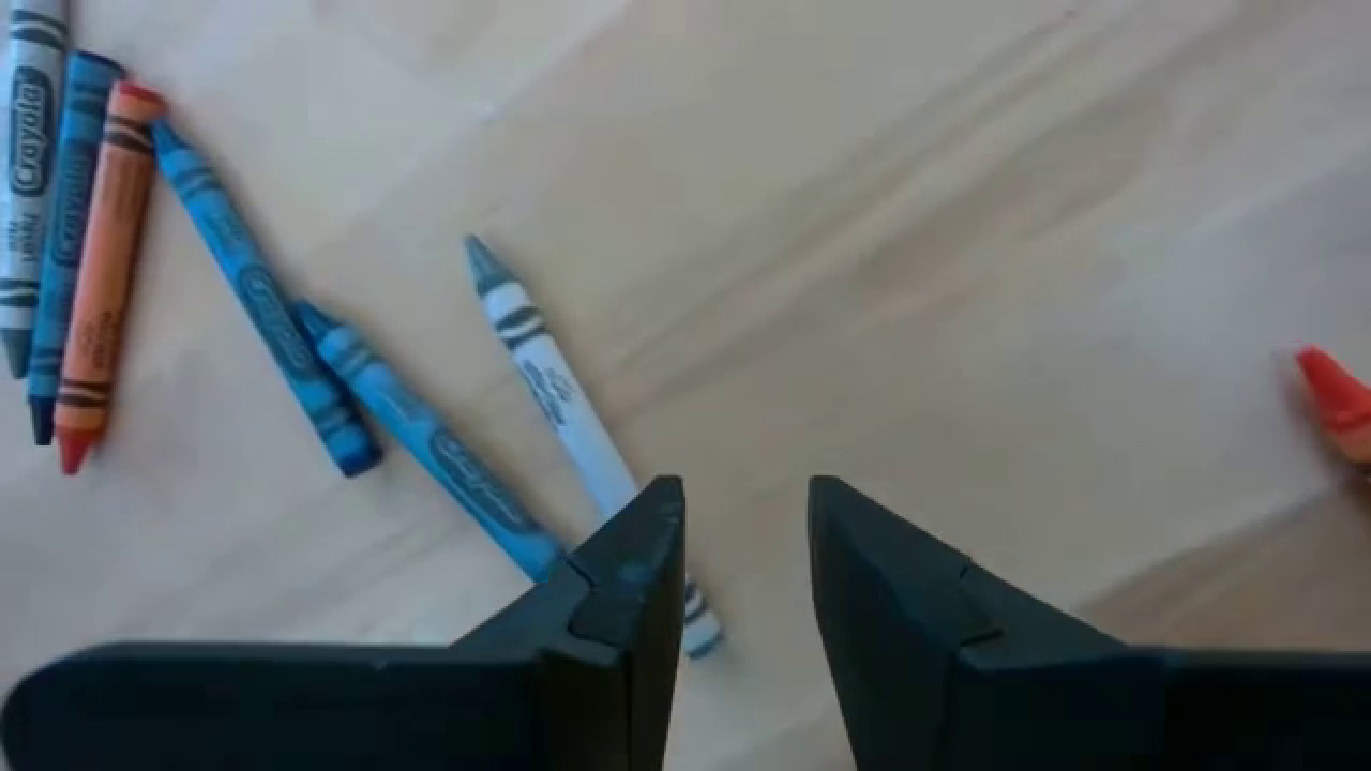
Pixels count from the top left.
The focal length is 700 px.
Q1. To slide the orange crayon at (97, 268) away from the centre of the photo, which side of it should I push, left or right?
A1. right

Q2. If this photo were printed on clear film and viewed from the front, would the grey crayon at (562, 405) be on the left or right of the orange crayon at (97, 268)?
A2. right

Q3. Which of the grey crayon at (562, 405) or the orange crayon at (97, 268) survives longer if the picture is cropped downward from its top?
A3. the grey crayon

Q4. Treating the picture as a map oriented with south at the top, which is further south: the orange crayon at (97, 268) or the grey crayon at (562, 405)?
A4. the orange crayon

